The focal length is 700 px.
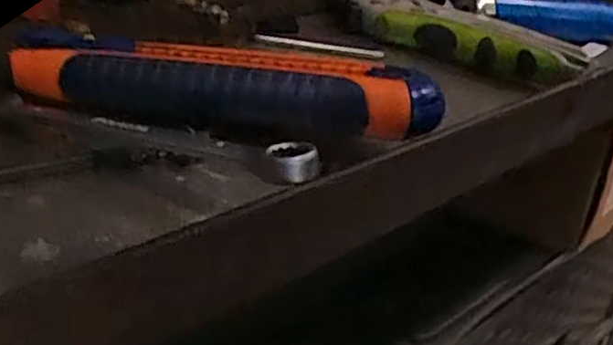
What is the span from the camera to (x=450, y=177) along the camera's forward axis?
222 mm

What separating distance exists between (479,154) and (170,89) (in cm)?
10.2

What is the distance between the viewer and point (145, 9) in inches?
12.70

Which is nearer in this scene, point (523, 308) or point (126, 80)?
point (126, 80)

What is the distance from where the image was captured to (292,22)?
1.116 ft

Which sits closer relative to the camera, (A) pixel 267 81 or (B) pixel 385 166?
(B) pixel 385 166

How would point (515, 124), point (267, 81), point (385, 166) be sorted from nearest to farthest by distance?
point (385, 166) < point (267, 81) < point (515, 124)

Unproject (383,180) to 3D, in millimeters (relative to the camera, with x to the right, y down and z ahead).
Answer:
(20, 2, 187)

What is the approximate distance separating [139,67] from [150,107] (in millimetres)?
13

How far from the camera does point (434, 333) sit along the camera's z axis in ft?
1.114

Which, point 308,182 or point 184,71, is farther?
point 184,71

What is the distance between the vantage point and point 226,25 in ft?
1.008

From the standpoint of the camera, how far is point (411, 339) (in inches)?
13.05

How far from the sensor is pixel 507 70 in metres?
0.309

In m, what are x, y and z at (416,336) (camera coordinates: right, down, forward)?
(0.052, 0.078, 0.333)

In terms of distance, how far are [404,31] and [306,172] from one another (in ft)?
0.613

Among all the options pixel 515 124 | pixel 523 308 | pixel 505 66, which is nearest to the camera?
pixel 515 124

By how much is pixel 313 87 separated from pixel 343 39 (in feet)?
0.381

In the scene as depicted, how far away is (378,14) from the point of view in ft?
1.098

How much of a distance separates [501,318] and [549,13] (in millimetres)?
172

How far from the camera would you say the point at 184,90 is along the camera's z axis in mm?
218

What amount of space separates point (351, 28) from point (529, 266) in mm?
185

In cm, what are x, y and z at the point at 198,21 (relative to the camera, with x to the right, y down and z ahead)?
(-4.7, -6.6, 30.8)
